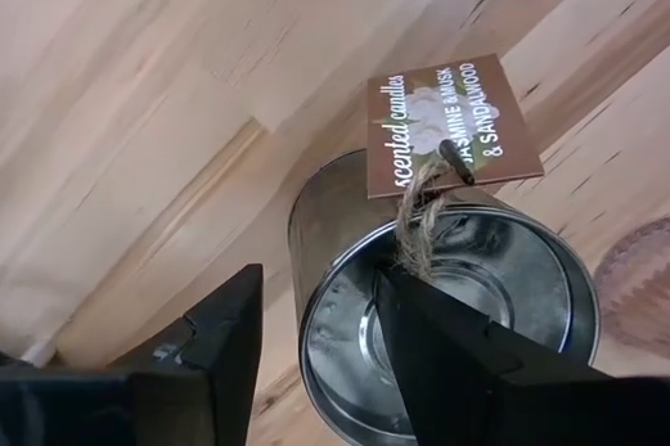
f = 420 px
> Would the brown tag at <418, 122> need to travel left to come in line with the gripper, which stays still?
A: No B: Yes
B: Yes
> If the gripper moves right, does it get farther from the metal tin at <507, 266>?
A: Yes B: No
B: No
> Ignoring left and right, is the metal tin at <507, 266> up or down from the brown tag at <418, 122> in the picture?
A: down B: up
A: down
